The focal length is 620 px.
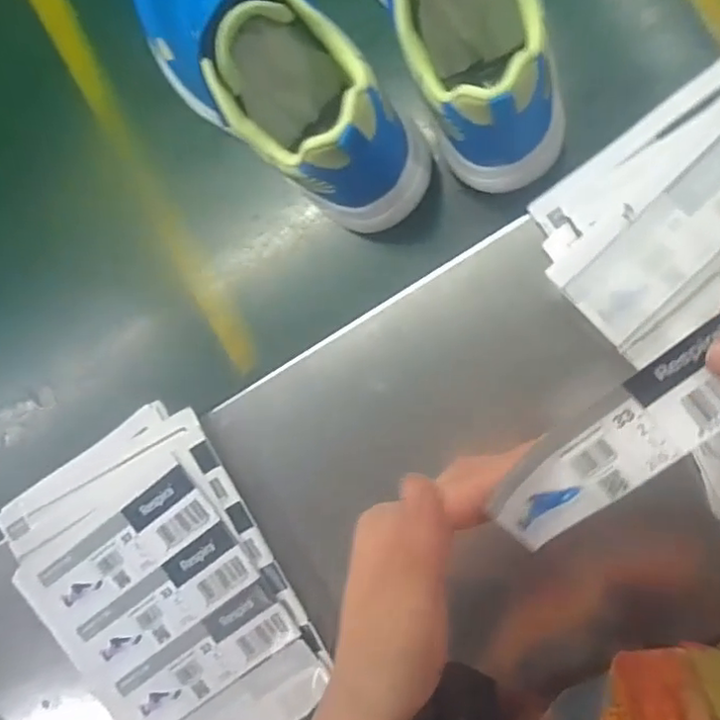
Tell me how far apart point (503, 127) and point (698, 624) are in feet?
1.024

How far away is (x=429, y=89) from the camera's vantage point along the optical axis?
13.22 inches

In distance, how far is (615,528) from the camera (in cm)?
38.6

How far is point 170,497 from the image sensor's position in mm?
410

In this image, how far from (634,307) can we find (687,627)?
0.205m

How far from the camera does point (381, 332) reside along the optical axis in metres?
0.385

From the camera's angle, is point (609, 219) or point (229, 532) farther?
point (229, 532)

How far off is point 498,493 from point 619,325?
13.6cm

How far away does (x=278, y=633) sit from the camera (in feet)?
1.277

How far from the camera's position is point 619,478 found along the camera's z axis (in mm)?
229

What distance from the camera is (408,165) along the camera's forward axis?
370mm

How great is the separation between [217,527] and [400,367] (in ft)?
0.494

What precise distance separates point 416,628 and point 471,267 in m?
0.223

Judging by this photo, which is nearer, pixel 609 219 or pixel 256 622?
pixel 609 219

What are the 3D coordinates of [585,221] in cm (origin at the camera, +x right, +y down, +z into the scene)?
(12.6, -7.4, 33.1)

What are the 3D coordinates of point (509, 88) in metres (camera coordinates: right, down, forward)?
(0.076, -0.130, 0.304)

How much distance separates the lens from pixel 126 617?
41.9cm

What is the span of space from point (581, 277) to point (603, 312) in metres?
0.022

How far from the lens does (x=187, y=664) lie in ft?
1.334

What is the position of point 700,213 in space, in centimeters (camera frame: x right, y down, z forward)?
(18.1, -7.6, 30.9)
